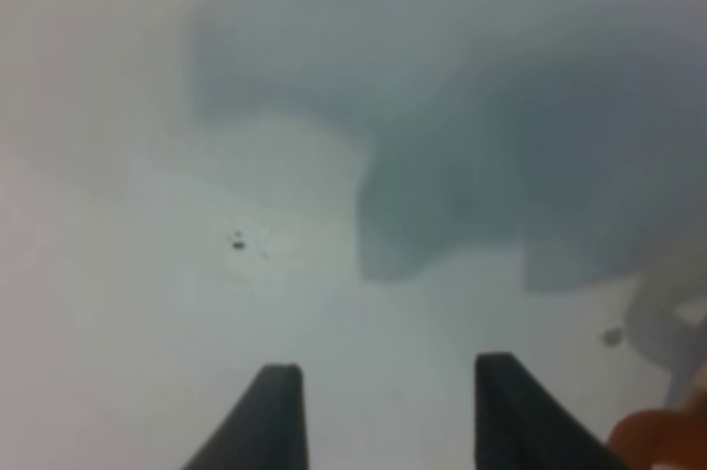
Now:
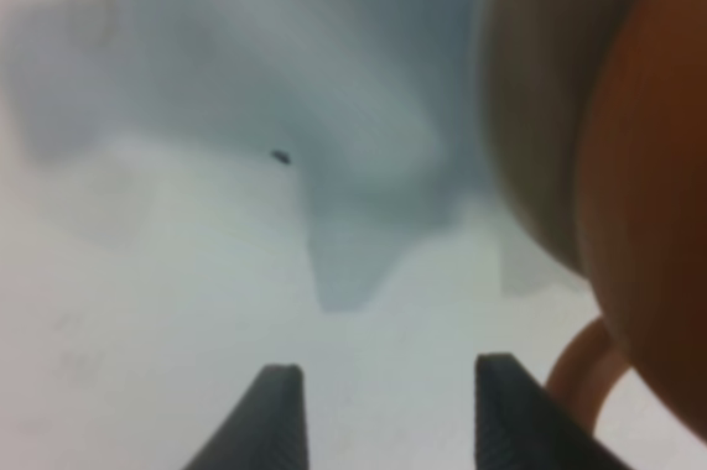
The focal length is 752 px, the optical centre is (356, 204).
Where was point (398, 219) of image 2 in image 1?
out of view
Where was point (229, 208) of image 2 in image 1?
out of view
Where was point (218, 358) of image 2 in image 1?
out of view
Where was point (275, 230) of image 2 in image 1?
out of view
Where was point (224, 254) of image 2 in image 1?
out of view
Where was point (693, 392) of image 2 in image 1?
on the gripper
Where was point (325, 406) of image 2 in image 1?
out of view
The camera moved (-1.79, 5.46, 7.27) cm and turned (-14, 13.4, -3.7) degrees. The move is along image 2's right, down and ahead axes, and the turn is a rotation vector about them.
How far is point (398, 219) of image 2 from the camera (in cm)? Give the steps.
Same point in image 1: out of view, so can't triangulate
Depth ≈ 13.7 cm
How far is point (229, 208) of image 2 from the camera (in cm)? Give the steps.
Same point in image 1: out of view, so can't triangulate
Depth ≈ 13.4 cm
